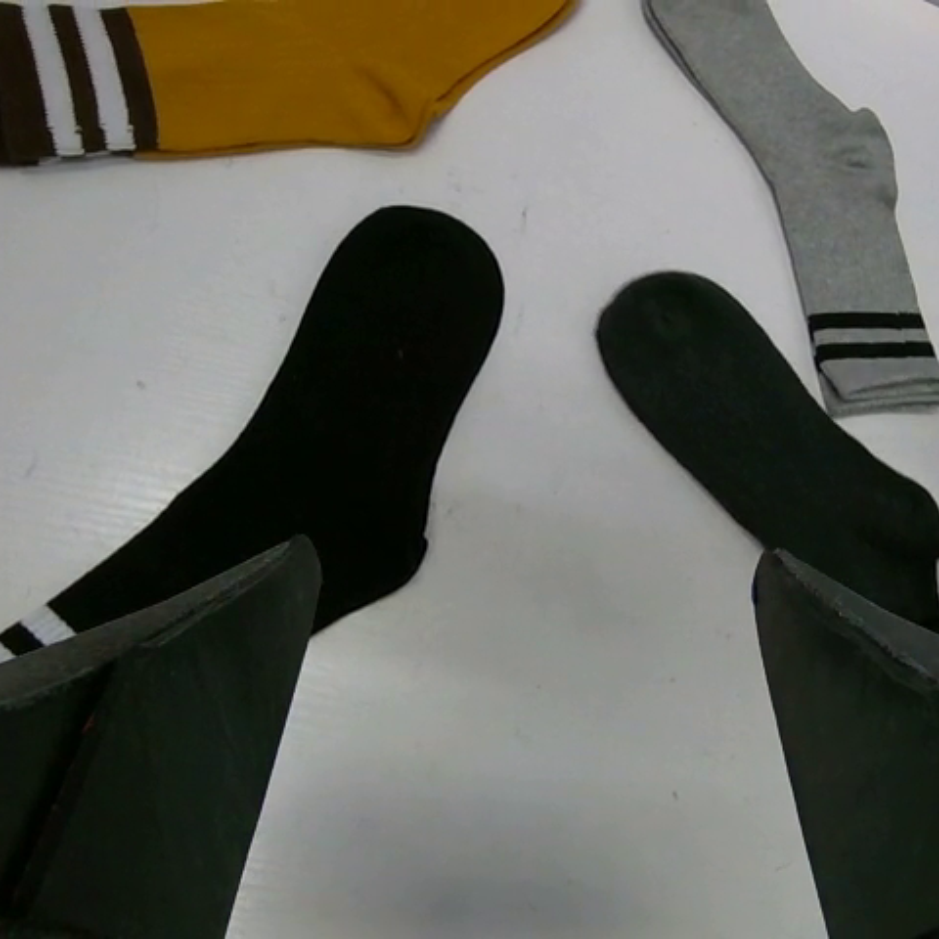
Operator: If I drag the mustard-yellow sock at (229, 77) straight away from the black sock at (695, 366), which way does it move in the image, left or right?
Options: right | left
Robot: left
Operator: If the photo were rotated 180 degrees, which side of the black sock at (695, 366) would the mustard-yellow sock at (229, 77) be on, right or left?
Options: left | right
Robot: right
